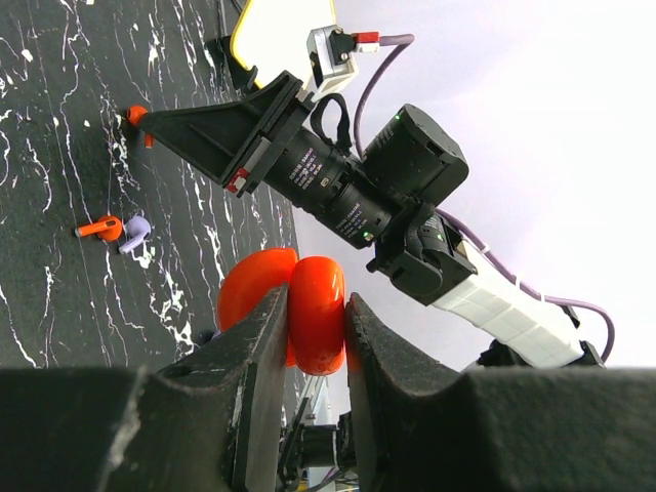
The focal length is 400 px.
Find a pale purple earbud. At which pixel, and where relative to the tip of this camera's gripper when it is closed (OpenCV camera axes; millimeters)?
(135, 233), offset (-131, -30, 140)

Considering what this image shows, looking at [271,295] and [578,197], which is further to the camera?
[578,197]

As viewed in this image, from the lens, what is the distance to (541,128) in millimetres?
747

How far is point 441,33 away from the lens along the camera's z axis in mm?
756

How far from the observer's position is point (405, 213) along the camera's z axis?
13.31 inches

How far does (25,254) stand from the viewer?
0.20 meters

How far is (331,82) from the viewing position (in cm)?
32.0

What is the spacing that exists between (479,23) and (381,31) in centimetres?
18.0

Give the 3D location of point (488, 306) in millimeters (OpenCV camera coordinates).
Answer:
(162, 56, 386)

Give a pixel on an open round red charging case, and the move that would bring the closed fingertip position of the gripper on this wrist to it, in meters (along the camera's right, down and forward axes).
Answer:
(316, 309), offset (0.000, 0.001, -0.014)

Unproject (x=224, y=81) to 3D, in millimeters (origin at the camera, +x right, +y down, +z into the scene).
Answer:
(-125, -219, 525)

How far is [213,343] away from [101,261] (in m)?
0.20

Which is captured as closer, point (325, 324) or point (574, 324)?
point (325, 324)

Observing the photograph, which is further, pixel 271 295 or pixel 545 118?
pixel 545 118

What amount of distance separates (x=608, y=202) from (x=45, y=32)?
2.867 ft

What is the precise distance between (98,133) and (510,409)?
12.07 inches

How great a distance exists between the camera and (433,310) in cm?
85.1

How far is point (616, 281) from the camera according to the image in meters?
0.77

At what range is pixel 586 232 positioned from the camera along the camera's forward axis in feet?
2.51
